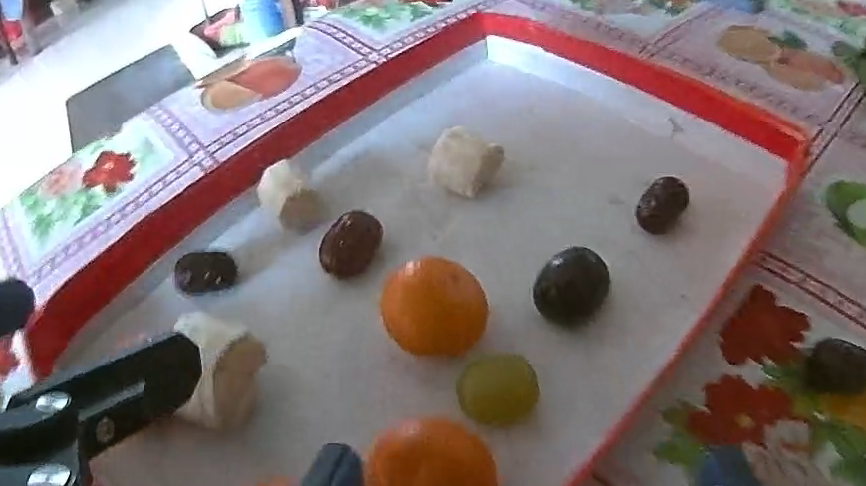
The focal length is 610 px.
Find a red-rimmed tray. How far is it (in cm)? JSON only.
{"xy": [789, 179], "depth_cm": 23.8}
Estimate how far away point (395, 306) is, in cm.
19.7
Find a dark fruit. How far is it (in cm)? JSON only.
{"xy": [839, 365], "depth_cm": 19.0}
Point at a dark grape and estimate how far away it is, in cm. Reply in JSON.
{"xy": [572, 284], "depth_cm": 20.6}
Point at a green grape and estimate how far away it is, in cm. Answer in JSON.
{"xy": [497, 388], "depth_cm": 18.6}
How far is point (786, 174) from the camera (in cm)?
25.3
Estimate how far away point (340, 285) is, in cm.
23.1
